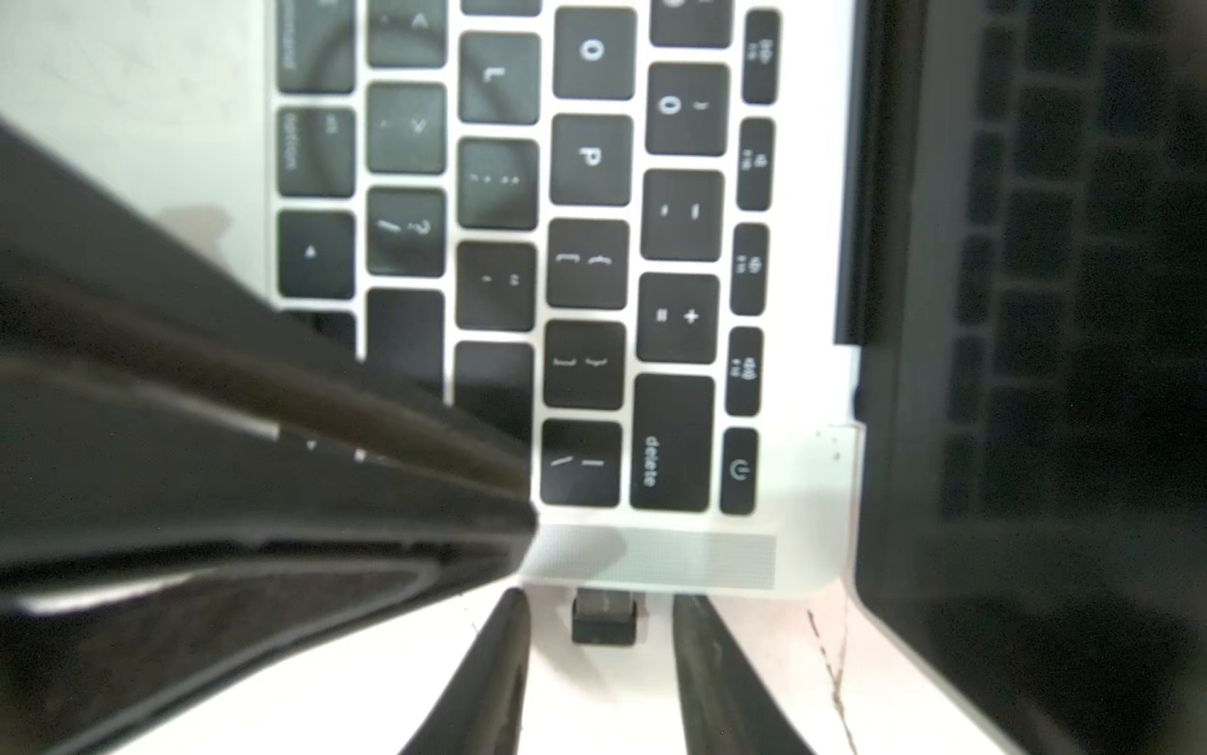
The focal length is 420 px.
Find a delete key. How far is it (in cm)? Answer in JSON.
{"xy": [673, 444], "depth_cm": 8.8}
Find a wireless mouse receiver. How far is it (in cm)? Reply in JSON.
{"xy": [604, 617], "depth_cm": 9.3}
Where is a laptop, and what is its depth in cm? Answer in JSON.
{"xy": [810, 497], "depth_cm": 8.8}
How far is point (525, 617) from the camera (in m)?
0.088
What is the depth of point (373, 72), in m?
0.081
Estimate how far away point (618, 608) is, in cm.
9.2
